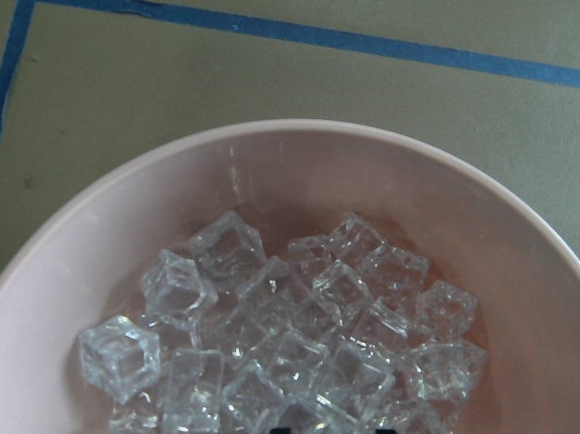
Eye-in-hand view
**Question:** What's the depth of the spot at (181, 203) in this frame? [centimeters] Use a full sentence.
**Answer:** The spot at (181, 203) lies at roughly 16.2 centimeters from the camera.

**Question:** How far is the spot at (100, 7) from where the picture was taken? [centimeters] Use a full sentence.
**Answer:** The camera sees the spot at (100, 7) at a depth of 23.8 centimeters.

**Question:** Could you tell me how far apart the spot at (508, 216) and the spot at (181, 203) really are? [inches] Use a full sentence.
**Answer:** The segment joining the spot at (508, 216) and the spot at (181, 203) has a length of 4.4 inches.

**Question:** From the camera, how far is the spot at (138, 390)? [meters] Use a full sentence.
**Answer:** The z-distance from the camera to the spot at (138, 390) is 0.172 meters.

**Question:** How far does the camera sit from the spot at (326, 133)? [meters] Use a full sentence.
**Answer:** Relative to the camera, the spot at (326, 133) sits at a depth of 0.133 meters.

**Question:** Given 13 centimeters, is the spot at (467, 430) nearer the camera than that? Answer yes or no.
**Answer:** No

